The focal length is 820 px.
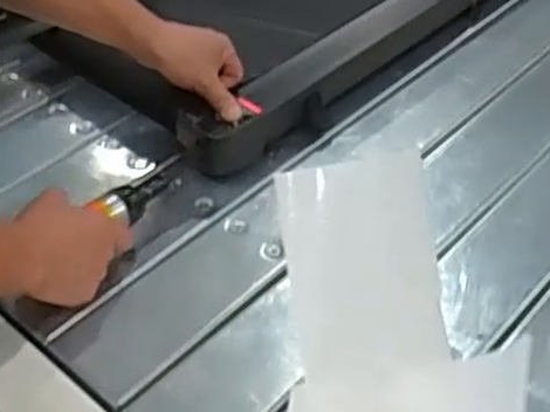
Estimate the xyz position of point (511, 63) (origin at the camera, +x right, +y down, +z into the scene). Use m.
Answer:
(0.323, -0.194, 1.126)

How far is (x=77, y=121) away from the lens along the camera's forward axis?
1.006m

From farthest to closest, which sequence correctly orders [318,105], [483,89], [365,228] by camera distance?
[483,89] → [318,105] → [365,228]

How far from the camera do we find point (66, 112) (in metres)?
1.016

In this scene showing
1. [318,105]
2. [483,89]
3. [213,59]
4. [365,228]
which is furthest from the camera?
[483,89]

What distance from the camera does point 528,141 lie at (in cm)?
98.8

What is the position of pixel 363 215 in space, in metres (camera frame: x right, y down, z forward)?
(0.034, 0.004, 0.319)

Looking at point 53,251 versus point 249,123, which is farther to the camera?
point 249,123

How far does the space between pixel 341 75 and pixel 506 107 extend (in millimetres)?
222

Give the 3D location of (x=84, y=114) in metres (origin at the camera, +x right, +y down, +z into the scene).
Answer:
(-0.239, -0.115, 1.015)

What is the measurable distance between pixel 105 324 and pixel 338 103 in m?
0.411

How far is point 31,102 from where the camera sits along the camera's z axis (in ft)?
3.376

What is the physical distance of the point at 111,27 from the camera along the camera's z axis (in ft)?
2.711

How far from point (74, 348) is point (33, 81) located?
0.460 metres

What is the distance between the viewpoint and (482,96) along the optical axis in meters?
1.061

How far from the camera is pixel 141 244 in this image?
0.831 metres

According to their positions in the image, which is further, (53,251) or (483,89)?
(483,89)

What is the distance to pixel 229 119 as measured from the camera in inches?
34.67

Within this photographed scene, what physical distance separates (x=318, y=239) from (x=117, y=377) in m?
0.460

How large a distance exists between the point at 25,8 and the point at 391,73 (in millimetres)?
489

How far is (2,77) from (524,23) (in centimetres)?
74.3

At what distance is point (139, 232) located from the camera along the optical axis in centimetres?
82.9
